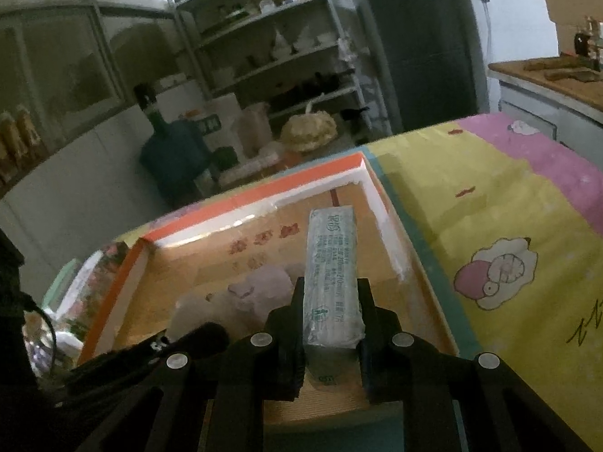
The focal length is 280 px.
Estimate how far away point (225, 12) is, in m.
1.593
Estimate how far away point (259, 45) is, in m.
1.735
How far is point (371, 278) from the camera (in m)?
0.186
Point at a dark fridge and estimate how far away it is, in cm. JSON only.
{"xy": [412, 31], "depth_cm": 141.6}
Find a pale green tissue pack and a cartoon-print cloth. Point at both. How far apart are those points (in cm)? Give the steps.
Pale green tissue pack: at (332, 266), depth ≈ 11.0 cm
Cartoon-print cloth: at (544, 257), depth ≈ 14.5 cm
Gap in the image plane ≈ 14.0 cm
Depth gap = 14.5 - 11.0 = 3.5 cm
Total distance = √(gap in the image plane² + depth gap²) = √(14.0² + 3.5²) = 14.4 cm
